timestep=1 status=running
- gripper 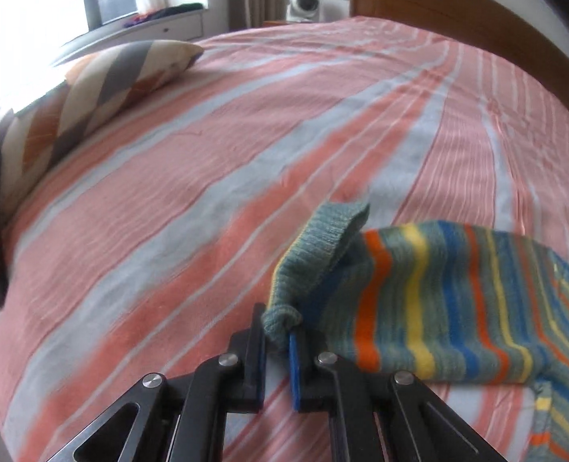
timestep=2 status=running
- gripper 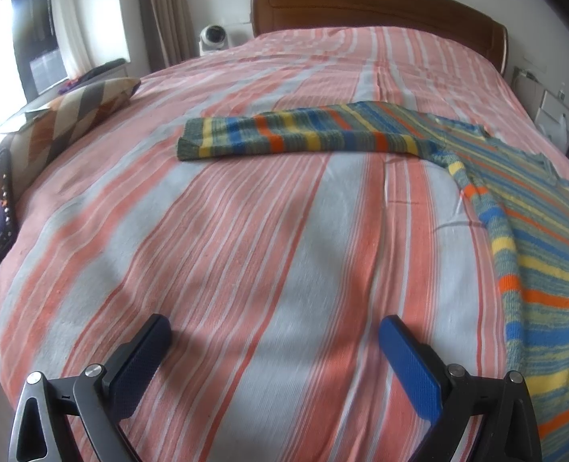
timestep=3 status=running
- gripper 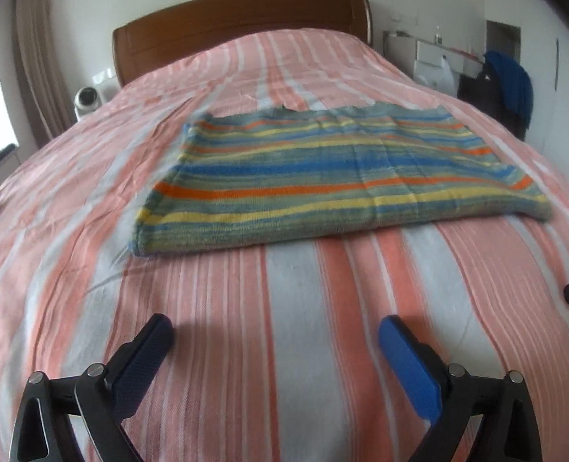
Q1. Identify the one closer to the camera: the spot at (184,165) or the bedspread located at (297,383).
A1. the bedspread located at (297,383)

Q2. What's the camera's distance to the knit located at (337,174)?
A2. 16.6cm

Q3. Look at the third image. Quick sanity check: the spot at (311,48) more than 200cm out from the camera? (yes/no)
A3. no

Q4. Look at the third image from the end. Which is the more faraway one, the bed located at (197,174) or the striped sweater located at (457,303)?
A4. the bed

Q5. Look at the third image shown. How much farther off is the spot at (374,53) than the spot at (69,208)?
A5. 92.9cm

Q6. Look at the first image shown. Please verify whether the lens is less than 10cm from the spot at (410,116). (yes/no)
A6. no

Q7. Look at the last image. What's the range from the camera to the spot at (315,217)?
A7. 13.4cm

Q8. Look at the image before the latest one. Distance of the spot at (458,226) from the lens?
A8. 12.9cm

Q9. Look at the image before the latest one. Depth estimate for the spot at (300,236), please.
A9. 12.5cm

